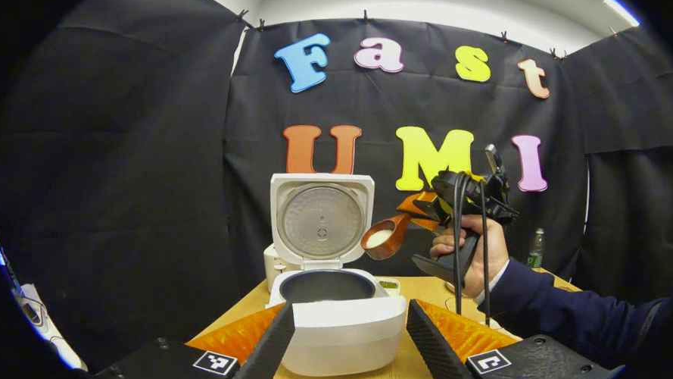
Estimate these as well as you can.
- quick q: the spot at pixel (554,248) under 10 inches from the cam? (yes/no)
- No.
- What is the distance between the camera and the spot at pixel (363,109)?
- 38.9 inches.
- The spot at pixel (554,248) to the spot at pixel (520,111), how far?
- 29.7 inches.
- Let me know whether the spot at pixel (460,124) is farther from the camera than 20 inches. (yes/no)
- Yes.
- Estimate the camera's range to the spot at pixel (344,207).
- 22.5 inches.
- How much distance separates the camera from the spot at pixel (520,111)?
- 33.4 inches.
